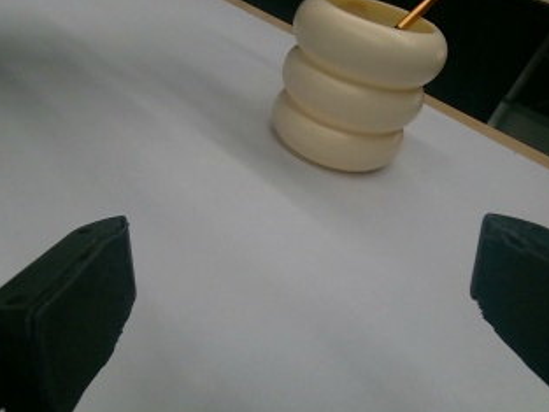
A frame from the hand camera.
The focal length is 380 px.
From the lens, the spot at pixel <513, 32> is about 1417 mm away.
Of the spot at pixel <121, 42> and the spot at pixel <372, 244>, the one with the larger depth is the spot at pixel <121, 42>.
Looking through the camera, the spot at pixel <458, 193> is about 298 mm away.
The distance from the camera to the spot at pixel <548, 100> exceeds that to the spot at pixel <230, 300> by 1288 mm.
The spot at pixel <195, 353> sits 151 mm from the camera.
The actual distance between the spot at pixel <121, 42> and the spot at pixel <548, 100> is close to 1639 mm.
